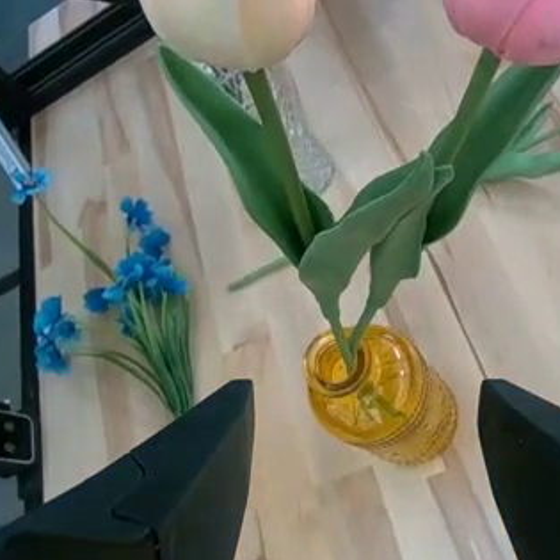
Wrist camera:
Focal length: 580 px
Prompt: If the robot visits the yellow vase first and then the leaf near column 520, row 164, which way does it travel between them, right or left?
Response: right

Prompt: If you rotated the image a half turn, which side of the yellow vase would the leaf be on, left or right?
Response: left

